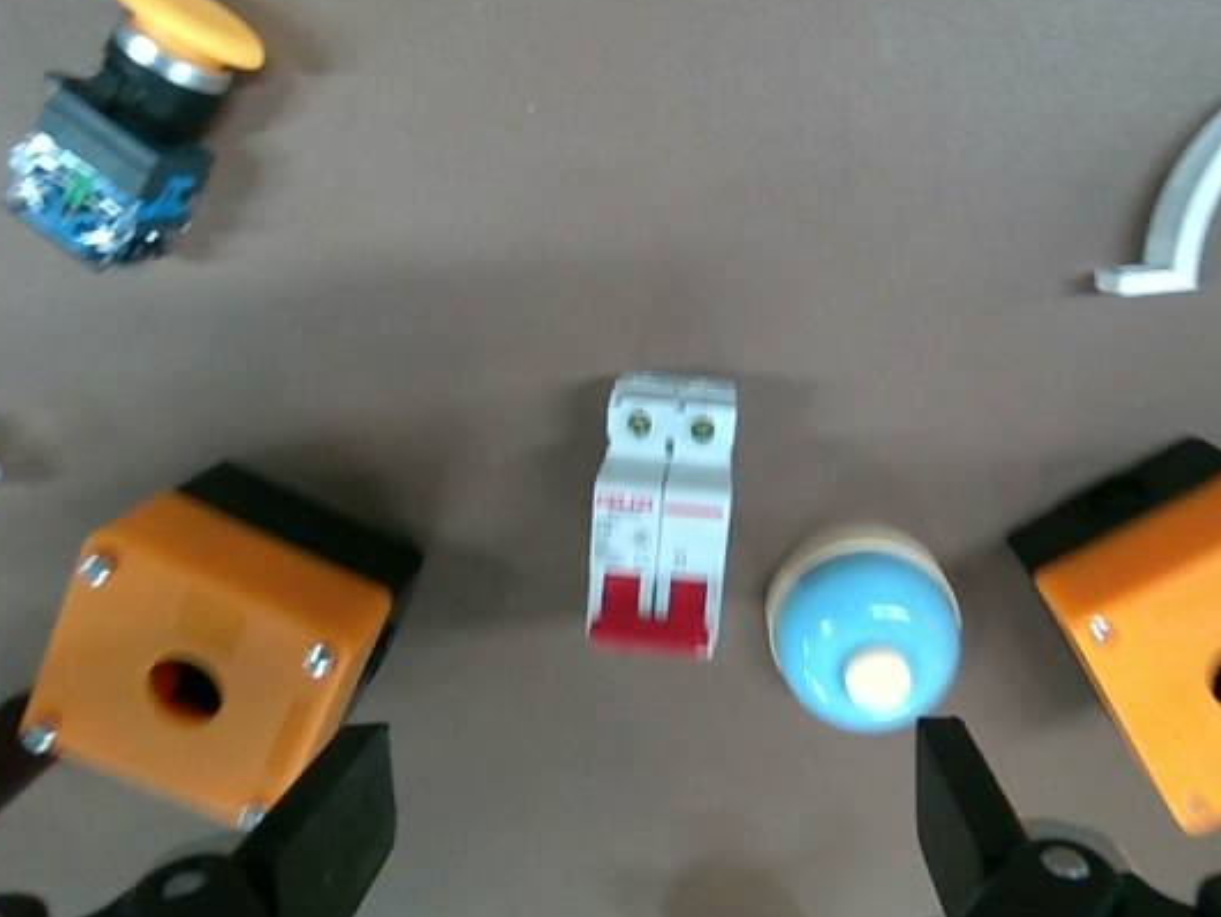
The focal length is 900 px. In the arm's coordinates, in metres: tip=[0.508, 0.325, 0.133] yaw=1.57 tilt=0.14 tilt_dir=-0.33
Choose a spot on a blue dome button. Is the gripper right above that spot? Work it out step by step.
Blue dome button: at (867, 627)
Where the gripper would land: (681, 570)
Gap right in the image ≈ 0.053 m
Gap up in the image ≈ -0.031 m
Image right, in the arm's axes = (cos(yaw), sin(yaw)) = (cos(1.57), sin(1.57)) = (0.001, 1.000)
Image up, in the arm's axes = (-sin(yaw), cos(yaw)) = (-1.000, 0.001)
Move = gap right · image right + gap up · image up = 0.053 · (0.001, 1.000) + (-0.031) · (-1.000, 0.001) = (0.031, 0.053) m
Target = tip + move = (0.508, 0.325) + (0.031, 0.053) = (0.539, 0.378) m
Distance to move = √(0.031² + 0.053²) = 0.061 m
Lined up (within 0.02 m)? 0.061 ≥ 0.02, so no
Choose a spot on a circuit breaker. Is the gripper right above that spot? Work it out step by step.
Circuit breaker: at (666, 512)
Where the gripper would land: (681, 570)
Gap right in the image ≈ -0.003 m
Gap up in the image ≈ 0.015 m
Image right, in the arm's axes = (cos(yaw), sin(yaw)) = (cos(1.57), sin(1.57)) = (0.001, 1.000)
Image up, in the arm's axes = (-sin(yaw), cos(yaw)) = (-1.000, 0.001)
Move = gap right · image right + gap up · image up = -0.003 · (0.001, 1.000) + 0.015 · (-1.000, 0.001) = (-0.015, -0.003) m
Target = tip + move = (0.508, 0.325) + (-0.015, -0.003) = (0.493, 0.322) m
Distance to move = √((-0.015)² + (-0.003)²) = 0.015 m
Lined up (within 0.02 m)? 0.015 < 0.02, so yes
